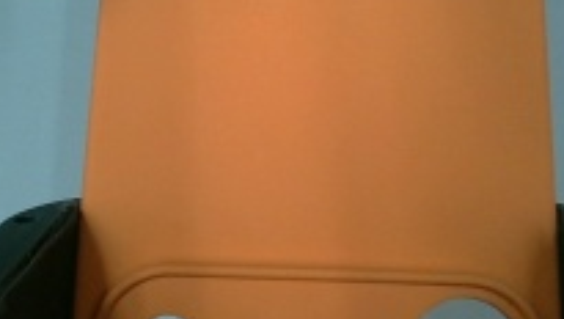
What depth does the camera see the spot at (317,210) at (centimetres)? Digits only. 8.2
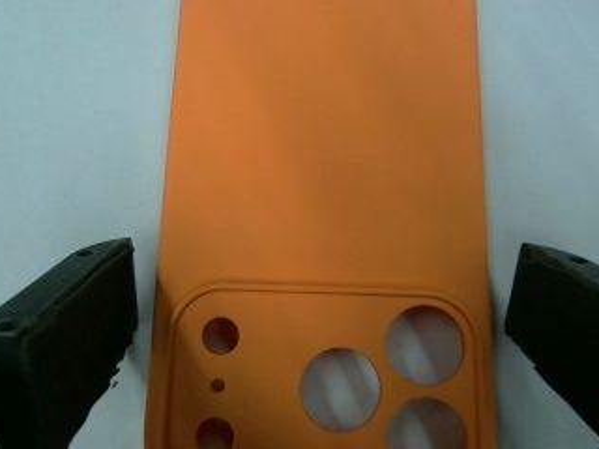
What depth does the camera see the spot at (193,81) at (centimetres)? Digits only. 8.7
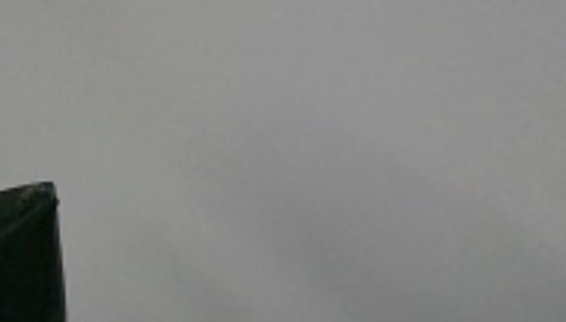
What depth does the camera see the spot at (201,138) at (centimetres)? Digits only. 19.6
